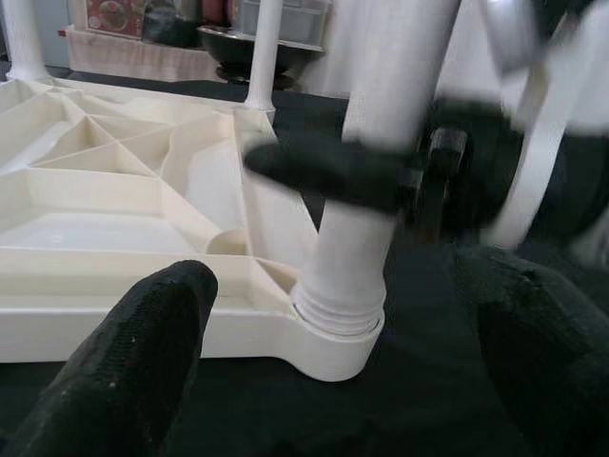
[request] Estimate the camera's range to point [277, 290]. Use a full sentence.
[reply] Measured from the camera, point [277, 290] is 23.7 centimetres away.
[request] Find the distance between point [337, 382] and the camera. Use a full sentence.
[reply] The distance from the camera to point [337, 382] comes out to 23.3 centimetres.
[request] Okay, point [547, 284] versus point [98, 126]: which one's closer to the camera? Use a full sentence.
[reply] Between point [547, 284] and point [98, 126], the one that comes first in depth is point [547, 284].
[request] Is point [579, 415] in excess of 3 centimetres from the lens? Return a boolean.
[reply] True
[request] Which sits closer to the camera, point [36, 60] or point [185, 68], in this frame? Use a full sentence.
[reply] Comparing point [36, 60] with point [185, 68], the nearer to the camera is point [36, 60].
